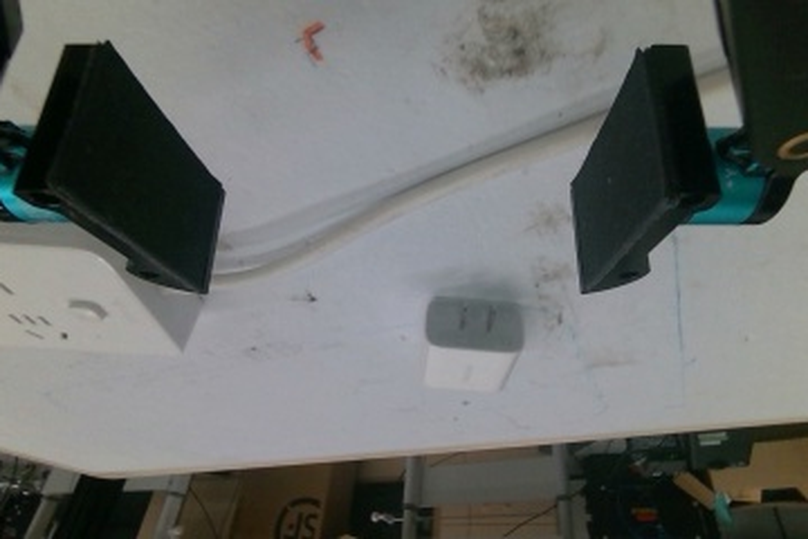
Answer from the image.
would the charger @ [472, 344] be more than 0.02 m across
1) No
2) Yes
2
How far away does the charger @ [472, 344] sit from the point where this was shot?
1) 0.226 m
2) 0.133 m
1
